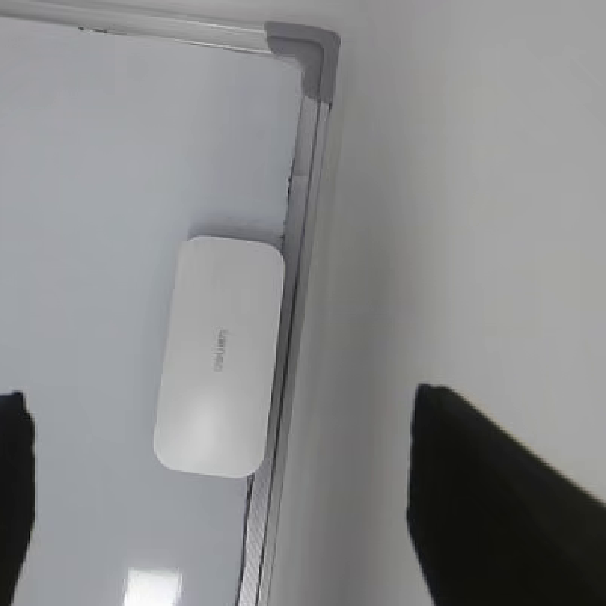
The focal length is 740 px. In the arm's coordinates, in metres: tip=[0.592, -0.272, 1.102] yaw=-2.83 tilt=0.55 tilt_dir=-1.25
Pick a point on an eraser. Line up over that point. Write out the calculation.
Eraser: at (220, 355)
Going straight down, the gripper lands at: (211, 396)
Gap right in the picture ≈ 0.005 m
Gap up in the picture ≈ 0.023 m
Picture right, in the arm's axes = (cos(yaw), sin(yaw)) = (cos(-2.83), sin(-2.83)) = (-0.952, -0.307)
Picture up, in the arm's axes = (-sin(yaw), cos(yaw)) = (0.307, -0.952)
Move = gap right * picture right + gap up * picture up = 0.005 * (-0.952, -0.307) + 0.023 * (0.307, -0.952) = (0.002, -0.023) m
New position = tip + move = (0.592, -0.272) + (0.002, -0.023) = (0.594, -0.295) m
Distance to move = sqrt(0.002^2 + (-0.023)^2) = 0.023 m
Lined up before the move (within 0.02 m)? 0.023 >= 0.02, so no
